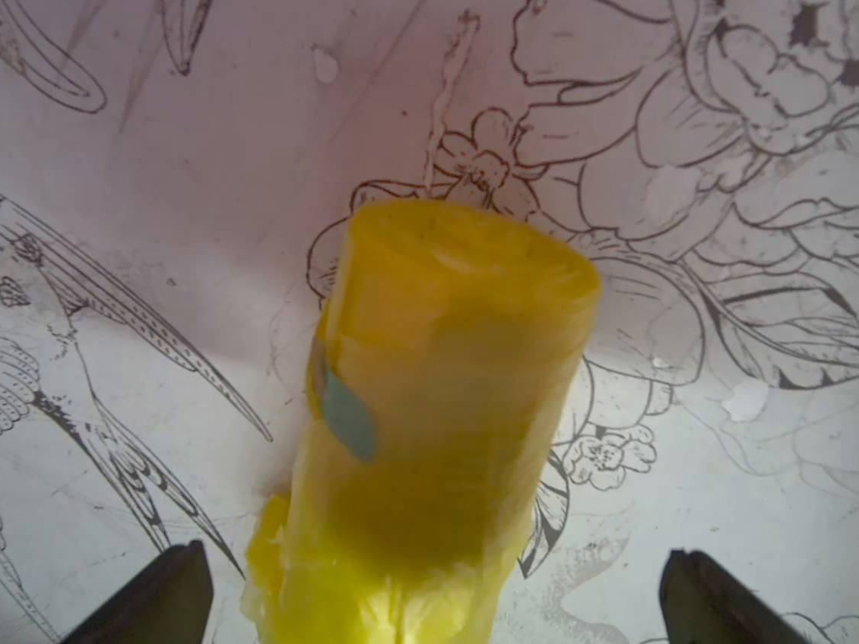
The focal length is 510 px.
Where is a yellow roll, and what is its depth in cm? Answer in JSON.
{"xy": [461, 308], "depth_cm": 7.6}
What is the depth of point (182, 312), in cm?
12.7
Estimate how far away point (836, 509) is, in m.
0.144
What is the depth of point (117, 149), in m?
0.114
